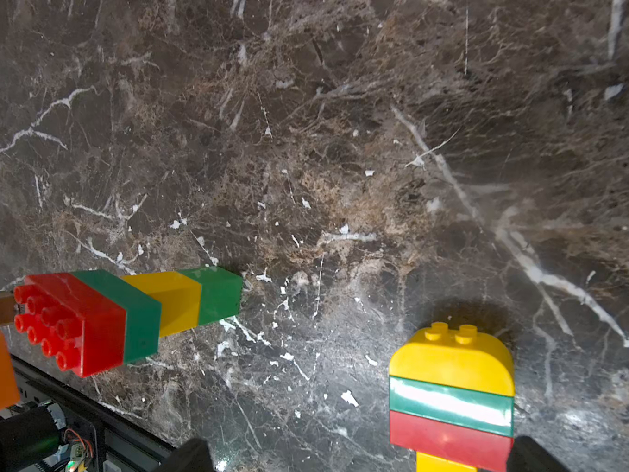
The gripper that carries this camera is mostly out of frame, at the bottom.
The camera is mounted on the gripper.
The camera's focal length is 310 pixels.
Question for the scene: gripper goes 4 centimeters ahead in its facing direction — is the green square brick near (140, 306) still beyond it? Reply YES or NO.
YES
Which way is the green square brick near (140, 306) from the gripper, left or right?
left
